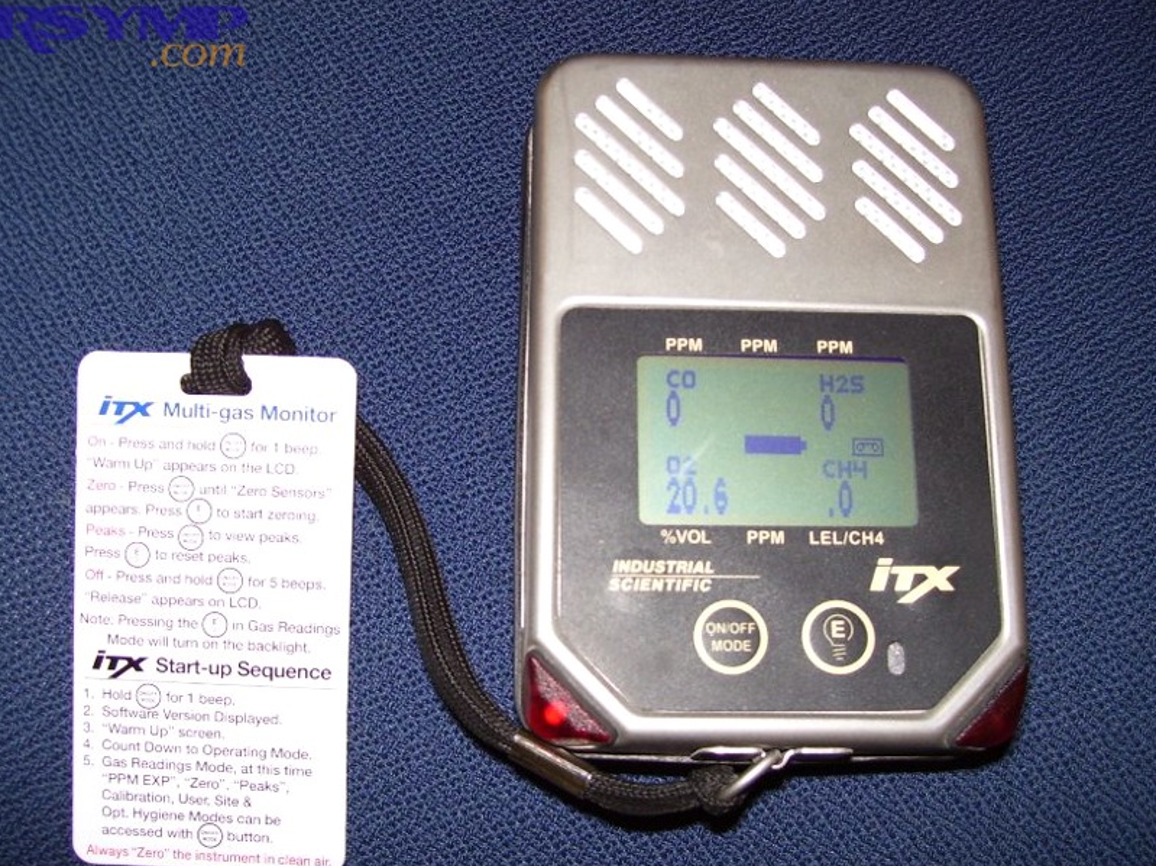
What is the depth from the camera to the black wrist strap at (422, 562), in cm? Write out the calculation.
Opposite edges: (190, 351), (668, 818)
True span across the view ≈ 12.2 cm
Span in pixels = sqrt((668 - 190)^2 + (818 - 351)^2) = 668 px
Focal length ≈ 1350 px
Depth = focal length * true span / span in pixels = 1350 * 12.2 / 668 = 24.7 cm
